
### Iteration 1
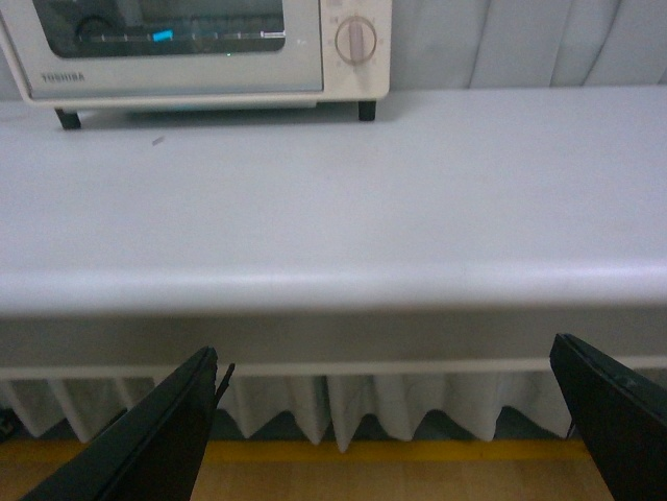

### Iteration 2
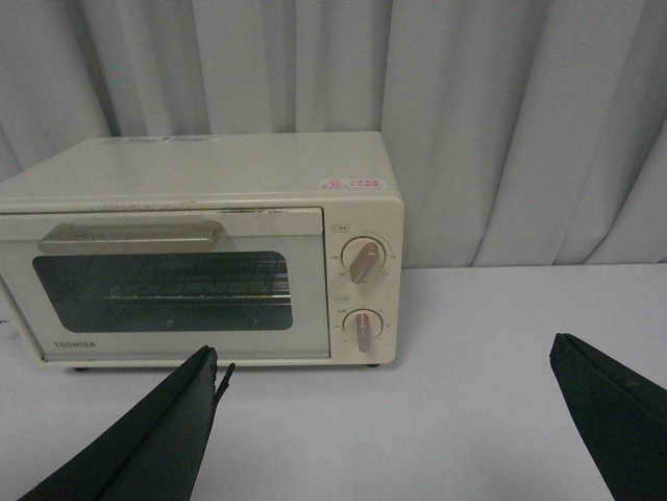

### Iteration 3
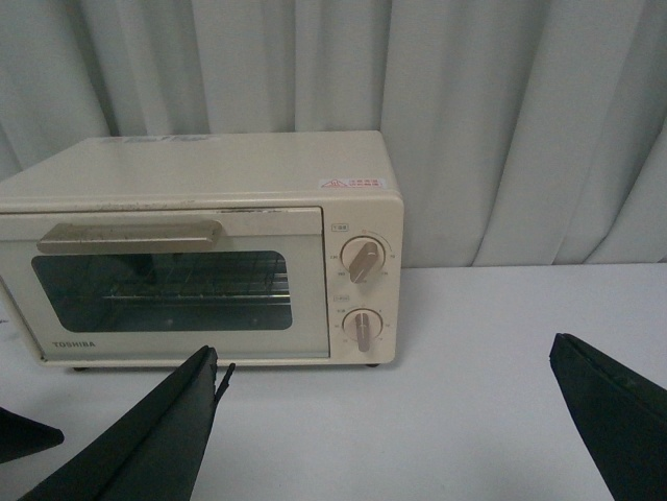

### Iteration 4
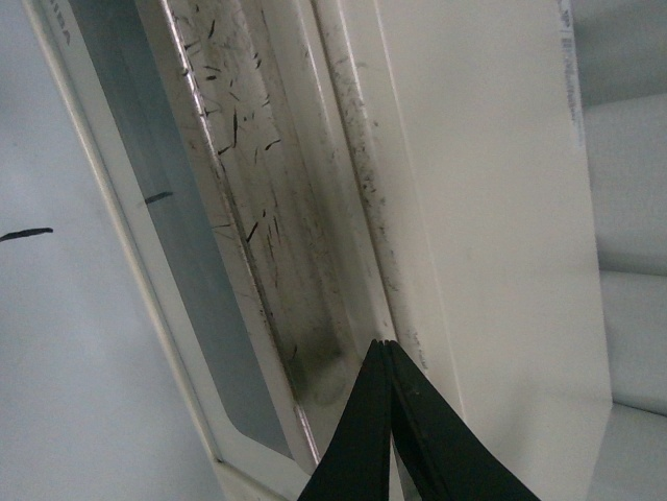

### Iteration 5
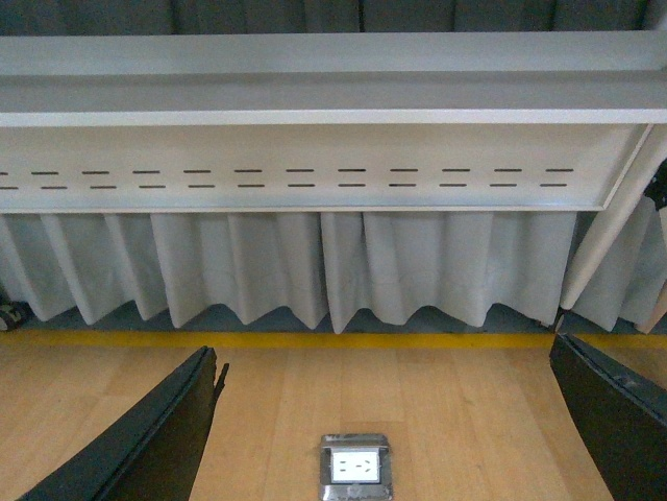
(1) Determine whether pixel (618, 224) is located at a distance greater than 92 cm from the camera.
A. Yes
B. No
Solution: B
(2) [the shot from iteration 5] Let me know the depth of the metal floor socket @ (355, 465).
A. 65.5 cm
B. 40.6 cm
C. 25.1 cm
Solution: A
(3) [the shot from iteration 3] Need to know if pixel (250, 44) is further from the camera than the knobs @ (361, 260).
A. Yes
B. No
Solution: A
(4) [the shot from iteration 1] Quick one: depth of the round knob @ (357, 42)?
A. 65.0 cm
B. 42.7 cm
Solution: B
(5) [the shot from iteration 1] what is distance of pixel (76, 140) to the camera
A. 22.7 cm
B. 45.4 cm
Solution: B
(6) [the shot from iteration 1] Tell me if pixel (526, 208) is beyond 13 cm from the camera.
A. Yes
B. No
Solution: A
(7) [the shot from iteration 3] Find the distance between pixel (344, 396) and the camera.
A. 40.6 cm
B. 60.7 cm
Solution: A
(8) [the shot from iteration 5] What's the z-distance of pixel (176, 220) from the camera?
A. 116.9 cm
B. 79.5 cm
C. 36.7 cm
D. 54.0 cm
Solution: B
